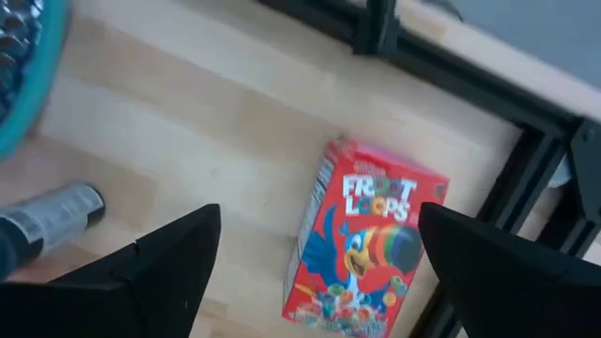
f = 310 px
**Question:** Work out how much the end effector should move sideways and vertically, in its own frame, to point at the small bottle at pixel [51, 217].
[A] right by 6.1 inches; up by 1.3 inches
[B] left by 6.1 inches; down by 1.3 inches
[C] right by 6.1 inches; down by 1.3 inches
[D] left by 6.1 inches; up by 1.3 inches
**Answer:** [B]

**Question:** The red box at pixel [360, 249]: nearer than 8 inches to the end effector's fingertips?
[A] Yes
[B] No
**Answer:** [A]

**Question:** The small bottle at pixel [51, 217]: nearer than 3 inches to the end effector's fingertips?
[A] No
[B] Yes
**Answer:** [A]

